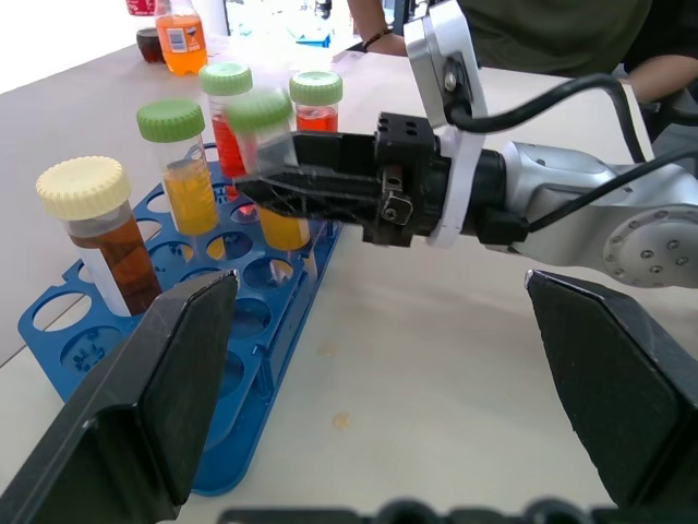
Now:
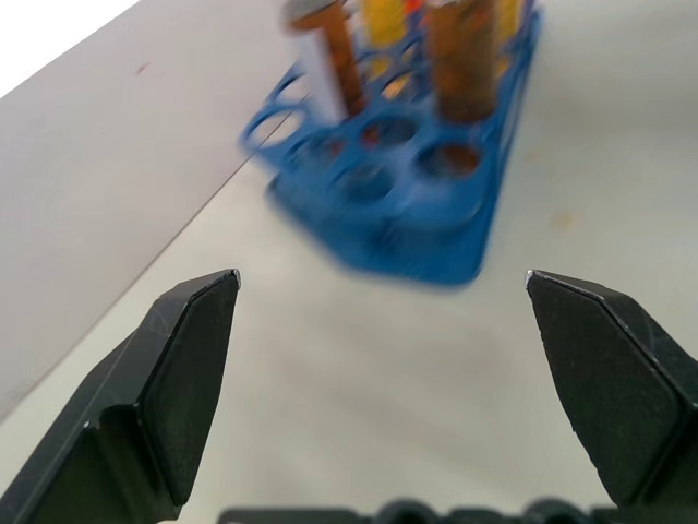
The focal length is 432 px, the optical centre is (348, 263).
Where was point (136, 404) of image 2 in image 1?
on the gripper
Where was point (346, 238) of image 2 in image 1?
hidden
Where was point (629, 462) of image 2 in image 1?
on the gripper
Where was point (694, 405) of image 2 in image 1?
on the gripper
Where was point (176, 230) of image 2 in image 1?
out of view
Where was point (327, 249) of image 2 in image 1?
hidden
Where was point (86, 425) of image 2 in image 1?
on the gripper
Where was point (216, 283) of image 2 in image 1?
on the gripper
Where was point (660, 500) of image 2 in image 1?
on the gripper
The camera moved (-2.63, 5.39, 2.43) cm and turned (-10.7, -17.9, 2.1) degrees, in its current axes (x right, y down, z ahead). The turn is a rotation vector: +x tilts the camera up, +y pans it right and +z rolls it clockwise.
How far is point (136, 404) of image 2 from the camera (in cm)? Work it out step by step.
Same point in image 1: it moves with the camera, so can't triangulate
Depth: about 5.8 cm
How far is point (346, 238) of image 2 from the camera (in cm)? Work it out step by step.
Same point in image 1: hidden, so can't triangulate
Depth: about 22.0 cm
